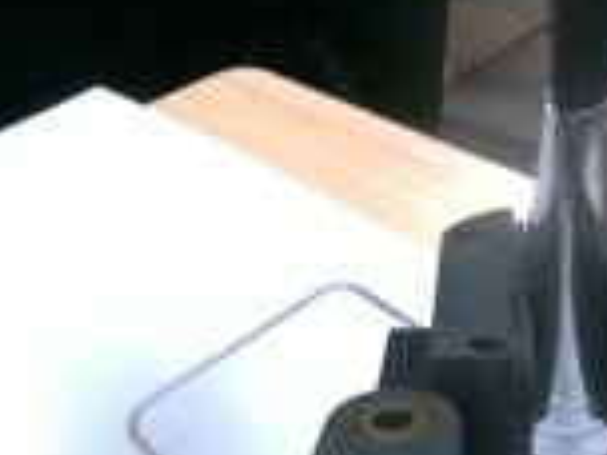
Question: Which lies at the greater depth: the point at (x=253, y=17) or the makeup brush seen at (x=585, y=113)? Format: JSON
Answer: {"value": "point at (x=253, y=17)"}

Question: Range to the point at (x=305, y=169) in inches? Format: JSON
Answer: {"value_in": 19.4}

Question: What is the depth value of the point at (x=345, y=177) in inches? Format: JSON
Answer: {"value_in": 18.9}

